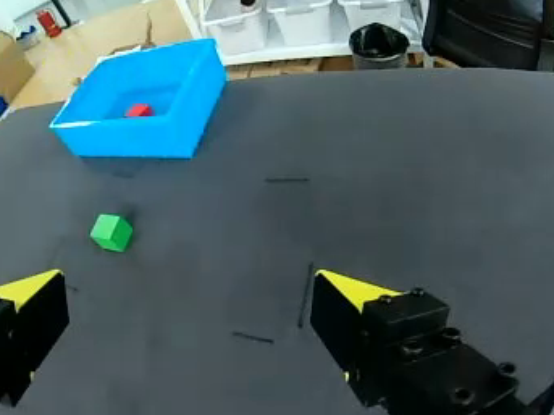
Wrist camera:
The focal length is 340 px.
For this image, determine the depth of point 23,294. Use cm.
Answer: The depth is 6.8 cm.
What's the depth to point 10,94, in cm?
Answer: Roughly 227.9 cm.
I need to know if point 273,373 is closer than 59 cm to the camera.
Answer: yes
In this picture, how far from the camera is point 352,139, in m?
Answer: It's about 0.361 m away.
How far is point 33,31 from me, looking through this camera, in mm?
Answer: 2997 mm or so.
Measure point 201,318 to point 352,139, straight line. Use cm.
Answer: About 23.7 cm, straight-line.
